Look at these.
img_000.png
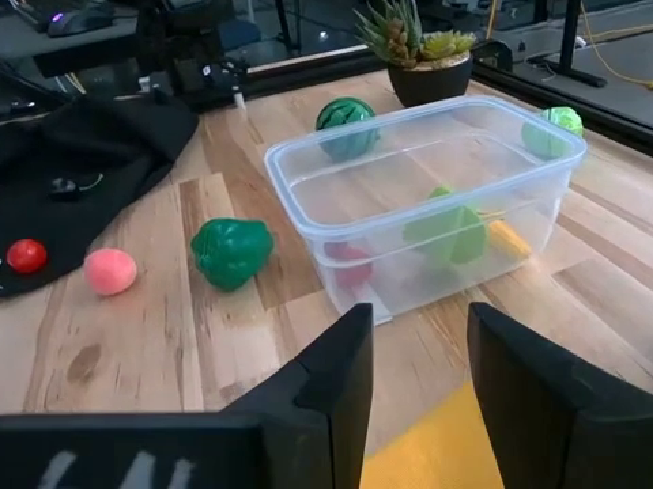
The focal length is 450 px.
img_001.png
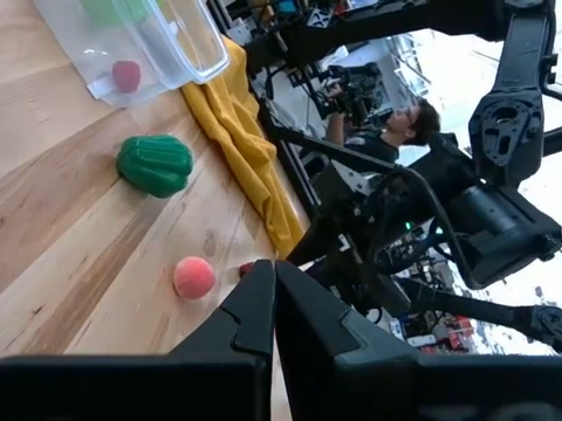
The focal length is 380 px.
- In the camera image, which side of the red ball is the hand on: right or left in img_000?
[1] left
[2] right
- [2] right
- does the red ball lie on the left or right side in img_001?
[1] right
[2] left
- [2] left
